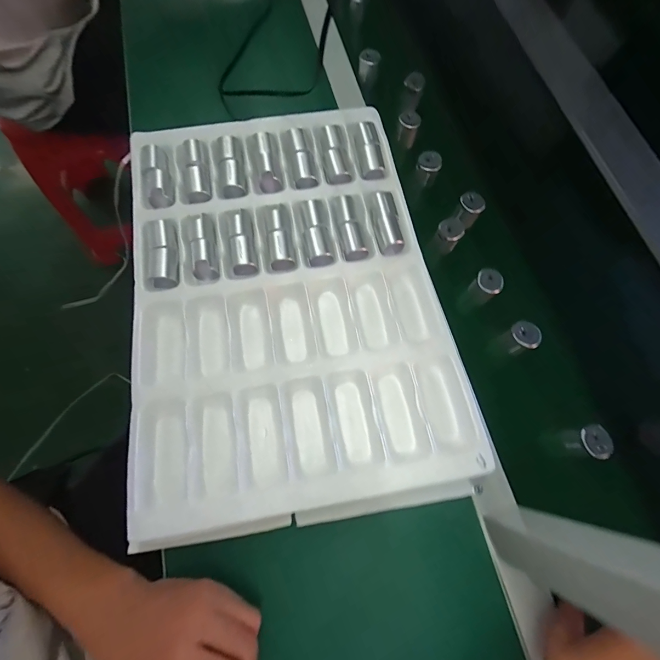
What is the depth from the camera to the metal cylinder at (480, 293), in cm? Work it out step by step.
Opposite edges: (496, 270), (463, 313)
Physical size parallel to the image plane ≈ 6.7 cm
Apparent size = √((496 - 463)² + (313 - 270)²) = 54 px
Focal length ≈ 340 px
Distance = focal length · physical size / apparent size = 340 · 6.7 / 54 = 42.2 cm
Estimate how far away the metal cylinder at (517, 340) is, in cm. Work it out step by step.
Opposite edges: (499, 344), (541, 331)
Physical size parallel to the image plane ≈ 5.1 cm
Apparent size = √((541 - 499)² + (344 - 331)²) = 44 px
Distance = focal length · physical size / apparent size = 340 · 5.1 / 44 = 39.4 cm
